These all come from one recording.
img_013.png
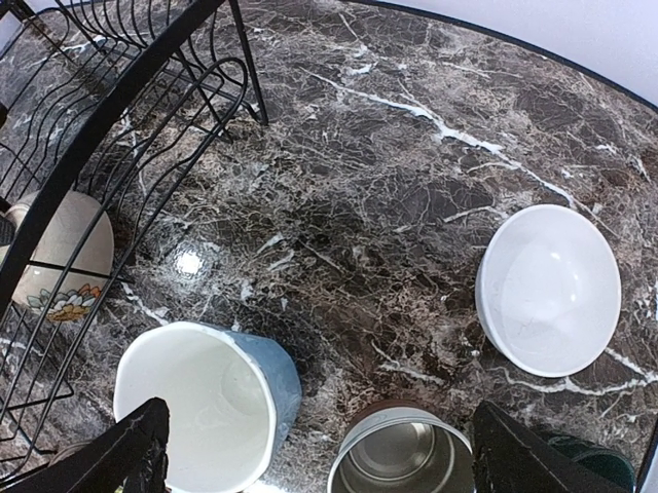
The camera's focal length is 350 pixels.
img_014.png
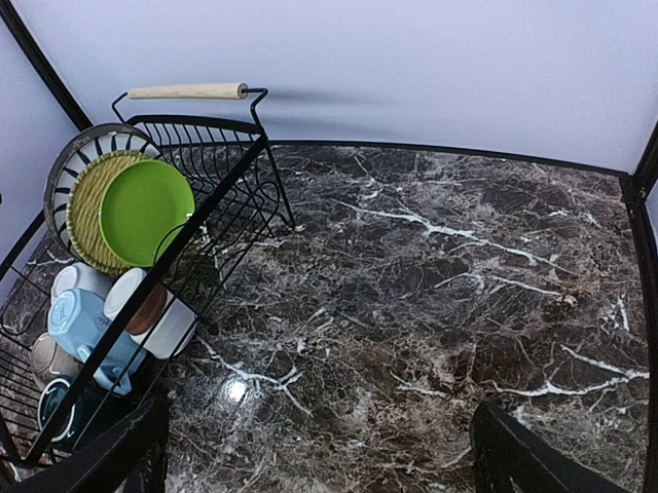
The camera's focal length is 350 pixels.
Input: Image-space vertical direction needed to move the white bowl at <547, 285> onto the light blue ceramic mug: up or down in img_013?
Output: Down
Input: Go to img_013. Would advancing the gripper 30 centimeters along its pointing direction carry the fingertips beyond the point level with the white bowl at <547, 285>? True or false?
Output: True
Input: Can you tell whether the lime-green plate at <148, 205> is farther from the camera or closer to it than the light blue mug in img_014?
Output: Farther
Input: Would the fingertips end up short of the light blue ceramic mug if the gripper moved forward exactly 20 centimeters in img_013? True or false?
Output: False
